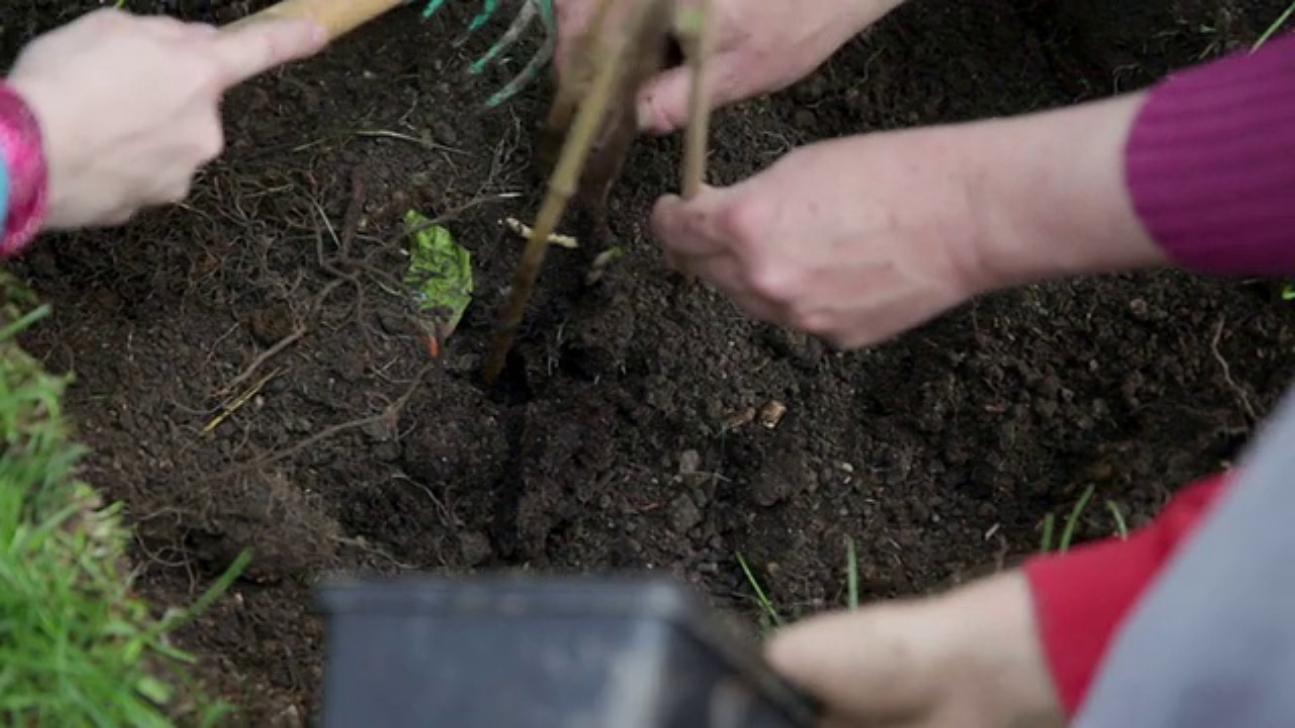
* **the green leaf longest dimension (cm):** 5.0
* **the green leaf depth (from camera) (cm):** 92.0
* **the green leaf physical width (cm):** 2.7
